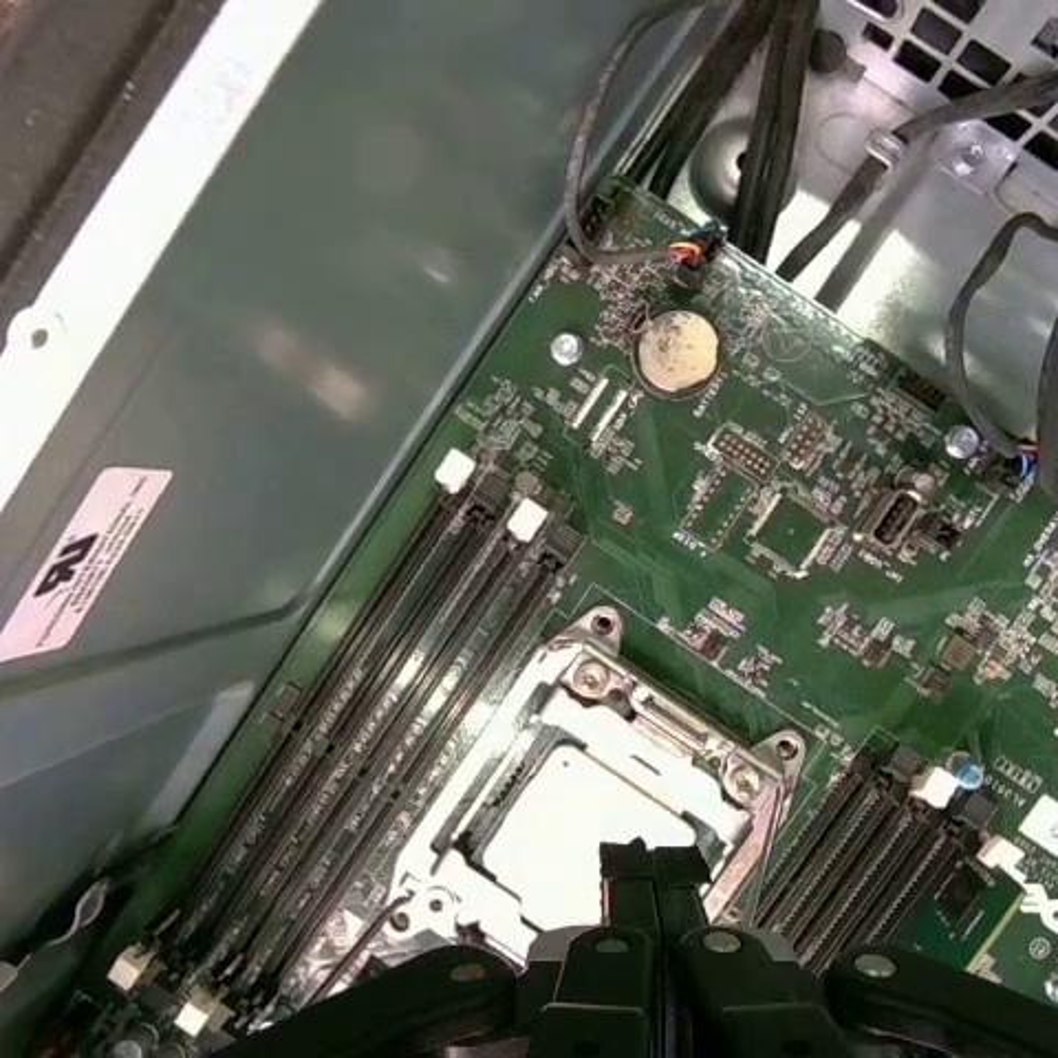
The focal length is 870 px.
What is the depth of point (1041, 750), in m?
0.218
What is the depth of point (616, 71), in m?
0.176
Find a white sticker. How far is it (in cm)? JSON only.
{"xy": [122, 497], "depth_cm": 11.3}
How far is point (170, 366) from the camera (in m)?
0.104
